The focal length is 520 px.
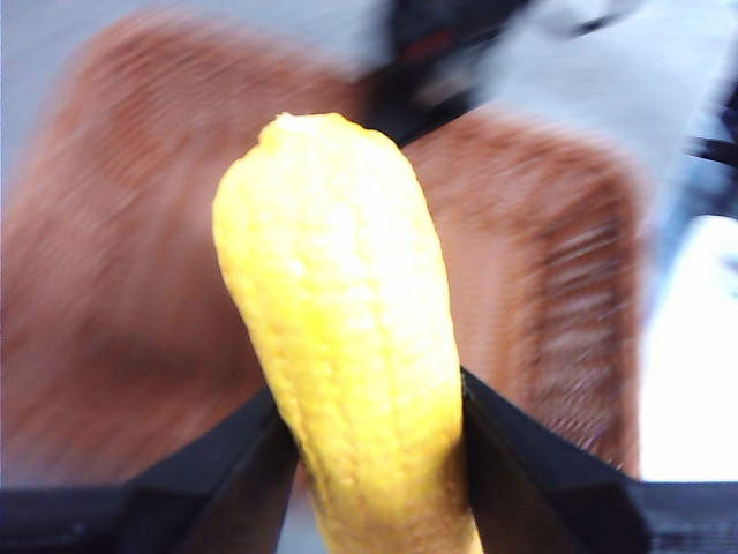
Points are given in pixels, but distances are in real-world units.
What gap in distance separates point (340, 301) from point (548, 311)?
9.31 inches

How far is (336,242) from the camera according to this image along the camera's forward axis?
82mm

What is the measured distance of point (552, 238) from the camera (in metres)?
0.312

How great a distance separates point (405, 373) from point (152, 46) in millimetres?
239

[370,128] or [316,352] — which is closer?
[316,352]

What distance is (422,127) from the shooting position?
266mm

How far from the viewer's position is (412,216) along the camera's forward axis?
0.299ft

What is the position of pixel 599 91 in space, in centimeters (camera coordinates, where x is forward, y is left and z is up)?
(42.1, -17.7, 14.9)

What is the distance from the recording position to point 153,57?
0.853ft

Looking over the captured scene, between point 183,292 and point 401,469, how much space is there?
209 millimetres

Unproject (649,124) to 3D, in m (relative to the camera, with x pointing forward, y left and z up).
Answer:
(0.419, -0.217, 0.123)

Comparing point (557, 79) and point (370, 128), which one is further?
point (557, 79)

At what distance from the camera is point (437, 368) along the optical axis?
94 millimetres

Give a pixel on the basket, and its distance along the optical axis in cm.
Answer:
(128,290), 26.5 cm

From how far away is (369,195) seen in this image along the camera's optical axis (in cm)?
8.5

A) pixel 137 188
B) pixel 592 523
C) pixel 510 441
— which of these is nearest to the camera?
pixel 592 523

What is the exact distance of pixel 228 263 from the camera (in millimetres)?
88

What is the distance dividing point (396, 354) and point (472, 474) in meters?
0.022

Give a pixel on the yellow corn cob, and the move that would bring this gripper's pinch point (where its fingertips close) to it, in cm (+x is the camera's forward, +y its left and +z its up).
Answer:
(347,335), offset (-4.8, 0.5, 1.8)
